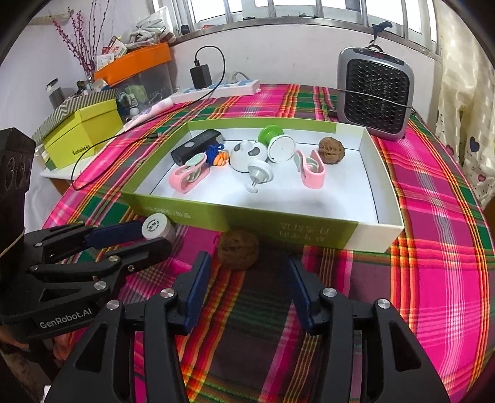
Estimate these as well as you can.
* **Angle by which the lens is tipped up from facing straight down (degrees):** 43°
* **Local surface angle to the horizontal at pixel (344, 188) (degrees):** 1°
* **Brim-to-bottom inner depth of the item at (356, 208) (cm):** 4 centimetres
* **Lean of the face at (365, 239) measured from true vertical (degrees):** 0°
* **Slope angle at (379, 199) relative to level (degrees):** 87°
